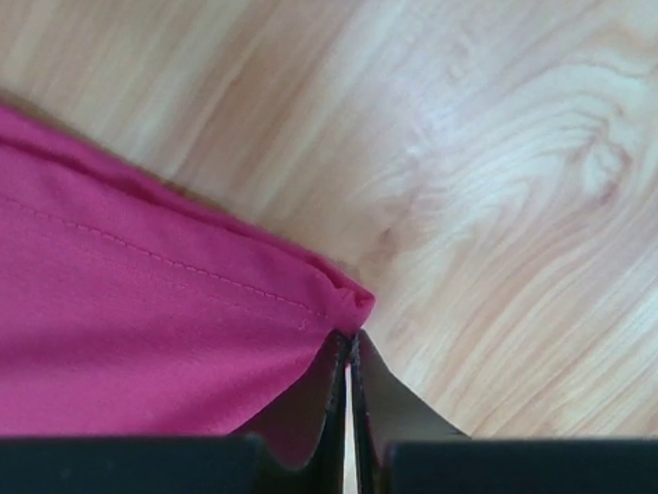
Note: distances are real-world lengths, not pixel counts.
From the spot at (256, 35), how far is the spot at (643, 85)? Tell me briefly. Best guess: 9.8cm.
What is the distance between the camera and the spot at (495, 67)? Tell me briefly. It's roughly 13.2cm from the lens.
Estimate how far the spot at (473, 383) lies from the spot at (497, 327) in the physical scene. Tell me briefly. Best guess: 2.1cm.
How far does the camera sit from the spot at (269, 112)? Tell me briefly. About 13.2cm.
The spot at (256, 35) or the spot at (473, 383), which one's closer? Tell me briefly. The spot at (256, 35), by the look of it.
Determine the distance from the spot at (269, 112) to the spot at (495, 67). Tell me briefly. 5.6cm or so.
